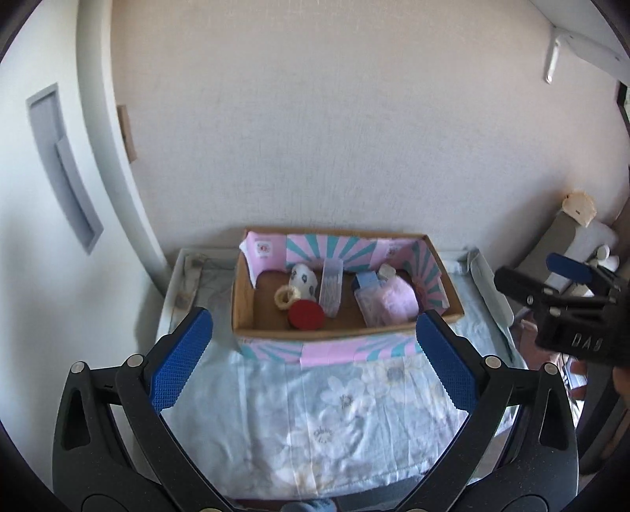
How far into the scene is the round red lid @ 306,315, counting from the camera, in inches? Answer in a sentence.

Relative to the camera, the round red lid @ 306,315 sits at a depth of 13.8 inches.

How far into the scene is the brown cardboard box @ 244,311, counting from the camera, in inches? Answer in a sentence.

Relative to the camera, the brown cardboard box @ 244,311 sits at a depth of 12.5 inches.

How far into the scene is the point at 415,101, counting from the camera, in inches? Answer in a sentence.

Relative to the camera, the point at 415,101 sits at a depth of 9.6 inches.

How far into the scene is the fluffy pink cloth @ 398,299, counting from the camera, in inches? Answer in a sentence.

Relative to the camera, the fluffy pink cloth @ 398,299 sits at a depth of 13.4 inches.

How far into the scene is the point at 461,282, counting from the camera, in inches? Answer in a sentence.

Relative to the camera, the point at 461,282 sits at a depth of 18.3 inches.

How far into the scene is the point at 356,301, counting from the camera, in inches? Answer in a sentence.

Relative to the camera, the point at 356,301 sits at a depth of 15.9 inches.

